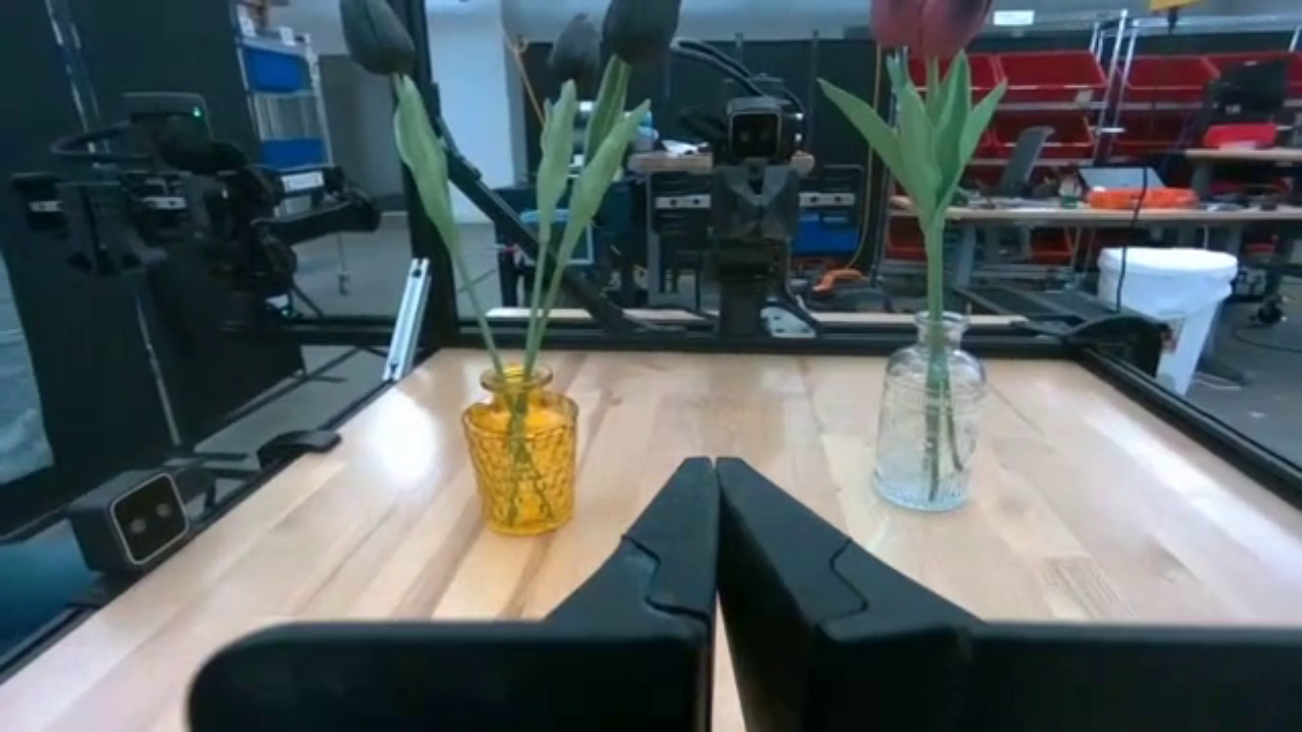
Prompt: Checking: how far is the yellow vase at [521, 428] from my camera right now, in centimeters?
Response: 40.2

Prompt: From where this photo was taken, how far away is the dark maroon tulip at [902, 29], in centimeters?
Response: 37.2

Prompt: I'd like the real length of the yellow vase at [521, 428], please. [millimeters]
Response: 105

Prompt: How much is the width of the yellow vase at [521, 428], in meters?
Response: 0.064

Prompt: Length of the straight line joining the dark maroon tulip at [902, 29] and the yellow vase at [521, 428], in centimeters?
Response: 32.1

